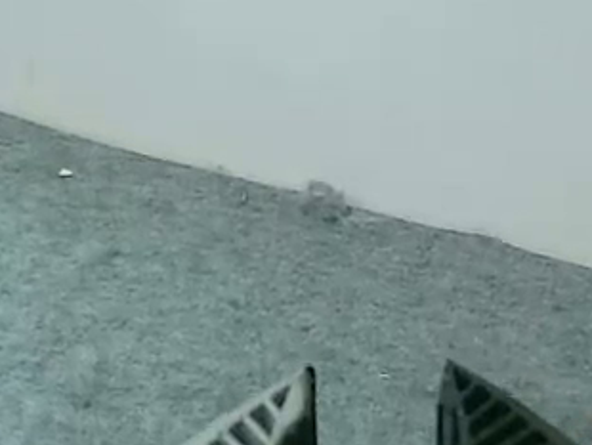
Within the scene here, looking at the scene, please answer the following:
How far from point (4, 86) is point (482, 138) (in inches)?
12.68

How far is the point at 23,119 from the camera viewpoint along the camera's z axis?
23.82 inches

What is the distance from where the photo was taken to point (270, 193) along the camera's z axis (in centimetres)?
53.3

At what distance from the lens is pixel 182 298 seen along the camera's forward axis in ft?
1.398

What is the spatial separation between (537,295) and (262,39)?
0.214 meters

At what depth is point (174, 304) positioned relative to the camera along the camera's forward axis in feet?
1.385

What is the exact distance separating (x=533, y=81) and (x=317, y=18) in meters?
0.126

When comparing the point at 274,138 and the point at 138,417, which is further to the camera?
the point at 274,138

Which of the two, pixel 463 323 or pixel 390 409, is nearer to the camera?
pixel 390 409

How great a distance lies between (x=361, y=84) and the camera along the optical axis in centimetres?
49.1

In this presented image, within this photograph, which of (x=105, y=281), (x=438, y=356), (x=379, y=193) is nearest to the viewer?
(x=438, y=356)

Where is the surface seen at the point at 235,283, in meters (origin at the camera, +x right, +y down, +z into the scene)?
(-0.030, 0.031, 0.440)

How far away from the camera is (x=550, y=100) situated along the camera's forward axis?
0.449 m

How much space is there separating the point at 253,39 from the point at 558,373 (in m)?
0.259

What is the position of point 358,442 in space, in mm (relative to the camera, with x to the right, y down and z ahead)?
(24, 87, 340)

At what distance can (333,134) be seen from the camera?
1.678 feet

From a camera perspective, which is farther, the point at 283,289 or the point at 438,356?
the point at 283,289

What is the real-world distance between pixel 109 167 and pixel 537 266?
268 mm

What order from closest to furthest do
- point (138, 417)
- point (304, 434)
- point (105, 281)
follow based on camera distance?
1. point (304, 434)
2. point (138, 417)
3. point (105, 281)

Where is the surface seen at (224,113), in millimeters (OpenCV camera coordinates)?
(-43, -66, 537)

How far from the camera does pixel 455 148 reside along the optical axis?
1.585ft

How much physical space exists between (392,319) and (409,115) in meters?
0.130

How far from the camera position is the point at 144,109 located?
0.561m
